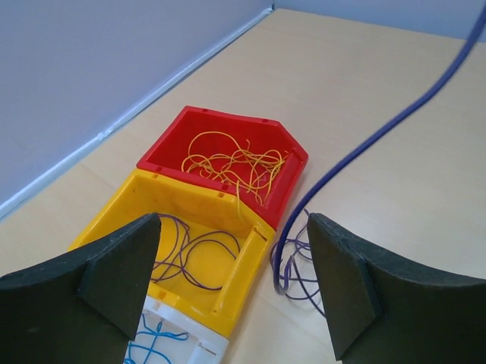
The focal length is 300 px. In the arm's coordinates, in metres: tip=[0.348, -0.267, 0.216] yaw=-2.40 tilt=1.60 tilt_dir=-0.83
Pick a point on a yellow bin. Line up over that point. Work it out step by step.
Yellow bin: pixel (208, 210)
Where the gripper would land: (272, 328)
Gap right in the image ≈ -0.061 m
Gap up in the image ≈ 0.116 m
Image right, in the arm's axes = (cos(yaw), sin(yaw)) = (cos(-2.40), sin(-2.40)) = (-0.737, -0.675)
Image up, in the arm's axes = (-sin(yaw), cos(yaw)) = (0.675, -0.737)
Move = gap right × image right + gap up × image up = -0.061 × (-0.737, -0.675) + 0.116 × (0.675, -0.737) = (0.123, -0.044) m
New position = tip + move = (0.348, -0.267) + (0.123, -0.044) = (0.471, -0.311) m
Length of the move = √(0.123² + (-0.044)²) = 0.131 m
Lined up before the move (within 0.02 m)? 0.131 ≥ 0.02, so no
